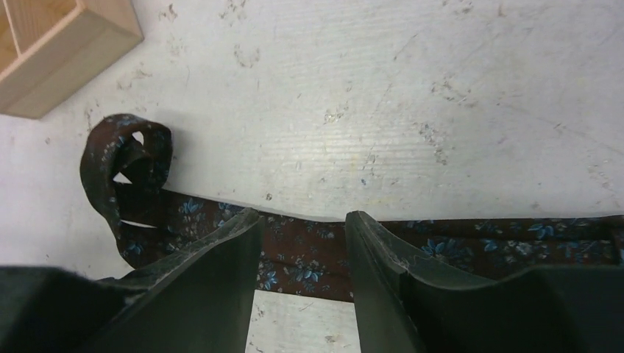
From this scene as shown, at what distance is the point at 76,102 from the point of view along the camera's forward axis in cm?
31.3

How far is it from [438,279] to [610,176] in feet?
0.561

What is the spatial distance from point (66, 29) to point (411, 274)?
12.01 inches

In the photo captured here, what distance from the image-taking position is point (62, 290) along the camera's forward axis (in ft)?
0.112

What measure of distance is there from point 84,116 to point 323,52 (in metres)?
0.245

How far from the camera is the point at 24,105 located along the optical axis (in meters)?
0.304

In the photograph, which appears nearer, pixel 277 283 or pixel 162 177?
pixel 277 283

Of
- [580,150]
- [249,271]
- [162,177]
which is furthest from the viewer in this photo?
[162,177]

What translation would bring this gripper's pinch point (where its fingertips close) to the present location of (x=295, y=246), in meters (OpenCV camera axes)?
(-0.007, 0.031, 0.074)

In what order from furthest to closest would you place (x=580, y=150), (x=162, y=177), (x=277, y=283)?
1. (x=162, y=177)
2. (x=277, y=283)
3. (x=580, y=150)

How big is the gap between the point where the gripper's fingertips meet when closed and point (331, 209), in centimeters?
7.5

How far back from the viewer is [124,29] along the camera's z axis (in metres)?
0.267

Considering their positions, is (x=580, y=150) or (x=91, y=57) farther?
(x=91, y=57)

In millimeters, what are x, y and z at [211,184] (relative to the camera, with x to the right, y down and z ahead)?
(-79, 7, 256)

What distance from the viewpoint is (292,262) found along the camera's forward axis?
0.734ft

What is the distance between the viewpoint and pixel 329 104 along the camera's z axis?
226mm

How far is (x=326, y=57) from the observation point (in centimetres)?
22.8

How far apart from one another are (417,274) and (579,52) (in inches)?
7.45

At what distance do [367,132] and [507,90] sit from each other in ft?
0.283

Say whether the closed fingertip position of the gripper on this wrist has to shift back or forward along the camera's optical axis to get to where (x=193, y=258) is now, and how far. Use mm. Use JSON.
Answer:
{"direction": "back", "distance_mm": 65}

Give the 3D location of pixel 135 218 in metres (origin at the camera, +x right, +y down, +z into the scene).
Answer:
(-0.142, 0.035, 0.257)

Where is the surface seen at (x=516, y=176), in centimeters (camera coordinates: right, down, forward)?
(12.1, 0.0, 18.5)

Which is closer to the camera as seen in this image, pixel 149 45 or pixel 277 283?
pixel 277 283

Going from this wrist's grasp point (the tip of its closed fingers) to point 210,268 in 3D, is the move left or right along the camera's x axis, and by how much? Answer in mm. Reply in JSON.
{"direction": "left", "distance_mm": 22}

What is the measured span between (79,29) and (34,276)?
293 millimetres

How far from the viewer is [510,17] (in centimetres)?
18.9

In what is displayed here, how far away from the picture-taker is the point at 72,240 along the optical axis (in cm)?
30.9
